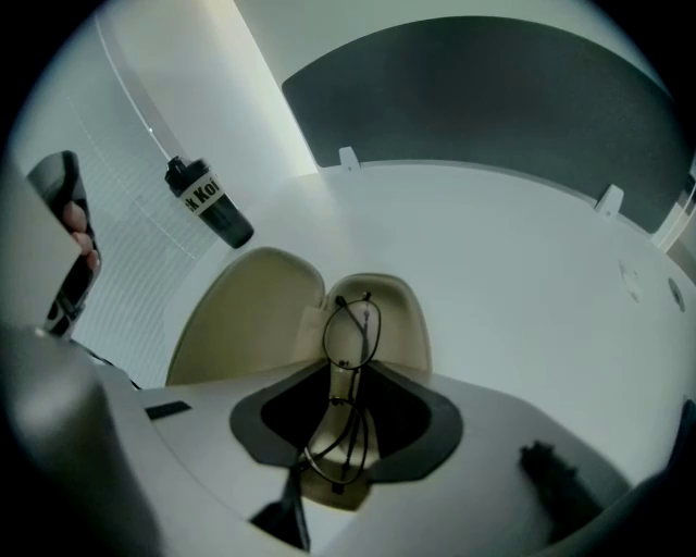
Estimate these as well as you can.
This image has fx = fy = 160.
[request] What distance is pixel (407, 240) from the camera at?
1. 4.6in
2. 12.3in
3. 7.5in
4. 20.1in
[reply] 3.
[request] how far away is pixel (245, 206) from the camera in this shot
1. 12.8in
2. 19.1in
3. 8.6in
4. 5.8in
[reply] 2.
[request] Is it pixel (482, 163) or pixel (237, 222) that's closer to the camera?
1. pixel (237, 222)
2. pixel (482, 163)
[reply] 2.
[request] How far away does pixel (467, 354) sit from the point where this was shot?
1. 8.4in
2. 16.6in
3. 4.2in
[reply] 3.
